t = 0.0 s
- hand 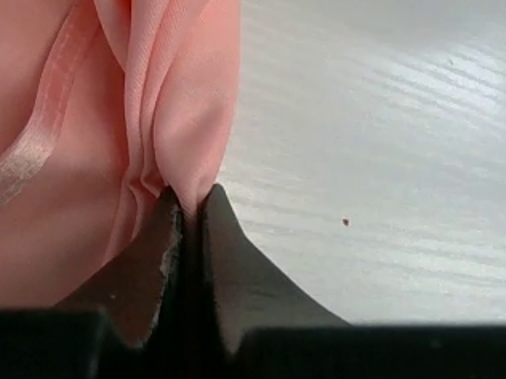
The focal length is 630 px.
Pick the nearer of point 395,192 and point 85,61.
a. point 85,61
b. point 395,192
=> a.
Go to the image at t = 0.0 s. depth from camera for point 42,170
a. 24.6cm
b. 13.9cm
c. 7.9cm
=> b.
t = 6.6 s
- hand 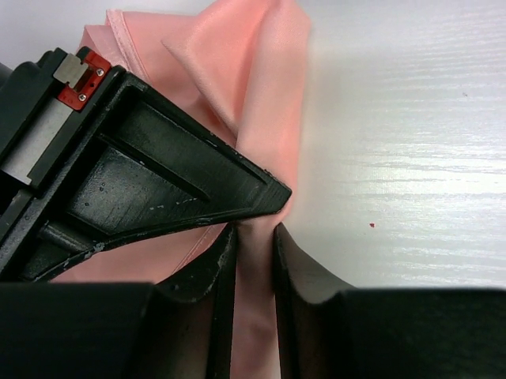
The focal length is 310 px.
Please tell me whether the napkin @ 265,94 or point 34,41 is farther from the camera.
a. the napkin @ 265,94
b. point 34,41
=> b.
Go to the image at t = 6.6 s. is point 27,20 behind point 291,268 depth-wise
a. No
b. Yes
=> b.
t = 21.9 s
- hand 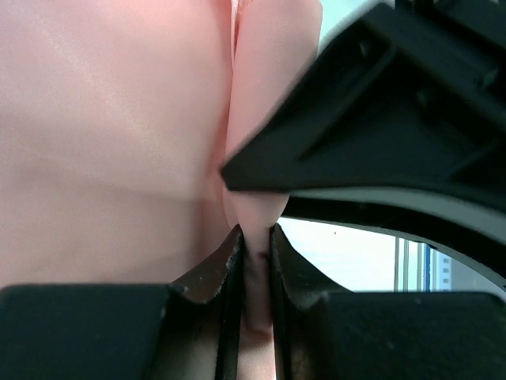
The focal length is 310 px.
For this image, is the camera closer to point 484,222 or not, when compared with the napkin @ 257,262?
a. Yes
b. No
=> a.
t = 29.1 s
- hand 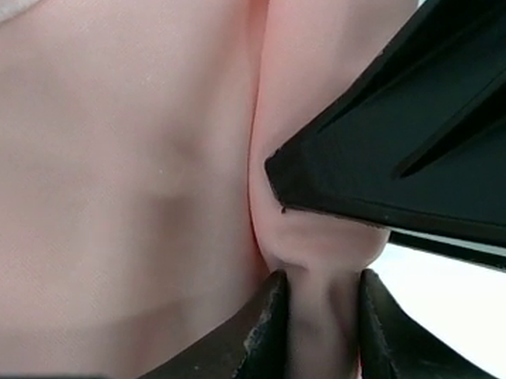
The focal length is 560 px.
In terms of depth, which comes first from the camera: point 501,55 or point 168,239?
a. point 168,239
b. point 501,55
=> b.
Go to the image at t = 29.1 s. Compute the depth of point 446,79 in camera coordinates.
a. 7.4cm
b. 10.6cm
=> b.
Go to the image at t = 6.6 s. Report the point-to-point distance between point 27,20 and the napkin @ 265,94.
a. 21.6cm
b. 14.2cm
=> a.
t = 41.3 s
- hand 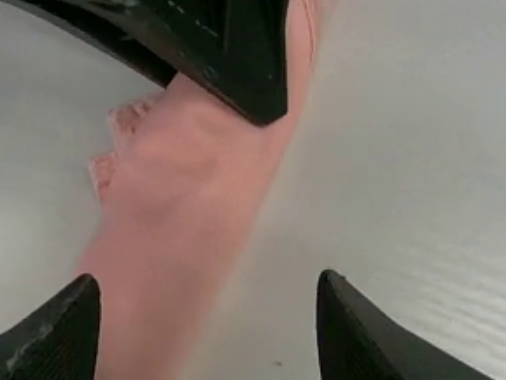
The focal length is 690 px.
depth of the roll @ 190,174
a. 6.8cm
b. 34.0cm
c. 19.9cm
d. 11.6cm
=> c.
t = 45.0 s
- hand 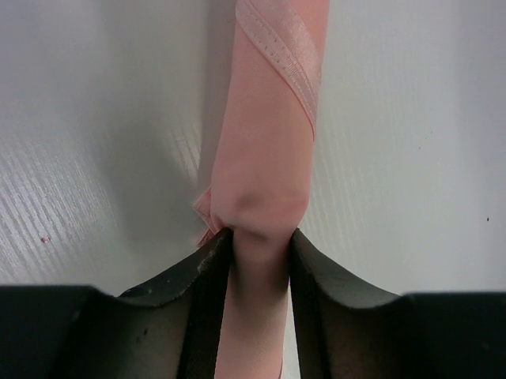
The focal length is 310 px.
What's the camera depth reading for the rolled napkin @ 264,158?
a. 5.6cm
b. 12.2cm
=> b.
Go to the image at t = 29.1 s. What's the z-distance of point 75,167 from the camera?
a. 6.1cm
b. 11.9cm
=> b.
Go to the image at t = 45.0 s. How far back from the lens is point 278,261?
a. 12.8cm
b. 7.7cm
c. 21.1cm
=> a.
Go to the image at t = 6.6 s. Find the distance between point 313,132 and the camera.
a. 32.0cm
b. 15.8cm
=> b.
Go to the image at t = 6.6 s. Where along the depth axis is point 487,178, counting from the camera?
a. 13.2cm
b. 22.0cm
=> a.
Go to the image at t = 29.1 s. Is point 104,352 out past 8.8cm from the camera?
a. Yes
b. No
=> a.
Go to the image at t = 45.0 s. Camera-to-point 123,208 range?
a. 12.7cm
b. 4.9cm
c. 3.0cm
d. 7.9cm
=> a.
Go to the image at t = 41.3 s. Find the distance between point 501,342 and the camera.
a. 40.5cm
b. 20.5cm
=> b.
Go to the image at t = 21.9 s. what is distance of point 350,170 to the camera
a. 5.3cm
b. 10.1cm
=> b.
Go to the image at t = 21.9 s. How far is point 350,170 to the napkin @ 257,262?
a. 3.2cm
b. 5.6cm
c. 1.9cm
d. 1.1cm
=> b.
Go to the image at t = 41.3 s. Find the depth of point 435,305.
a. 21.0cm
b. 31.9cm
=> a.
